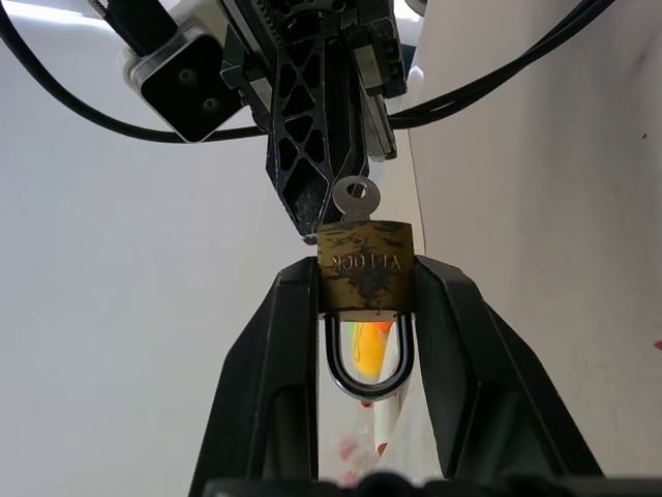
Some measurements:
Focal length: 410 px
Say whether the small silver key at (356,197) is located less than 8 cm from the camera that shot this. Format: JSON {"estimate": false}
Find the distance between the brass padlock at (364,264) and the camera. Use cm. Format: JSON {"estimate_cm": 9.3}
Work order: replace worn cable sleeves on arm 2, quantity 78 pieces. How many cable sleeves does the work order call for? 78 pieces
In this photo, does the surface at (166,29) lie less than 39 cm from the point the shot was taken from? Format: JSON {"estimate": true}
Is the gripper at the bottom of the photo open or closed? It is partly open, with its jaws closed around an object.
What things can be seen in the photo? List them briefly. Padlock, key, black gripper jaws, another black robotic tool, cables, camera-like device, pale surfaces
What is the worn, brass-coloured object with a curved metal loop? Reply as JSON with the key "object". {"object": "padlock"}
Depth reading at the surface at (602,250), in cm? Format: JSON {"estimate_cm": 18.6}
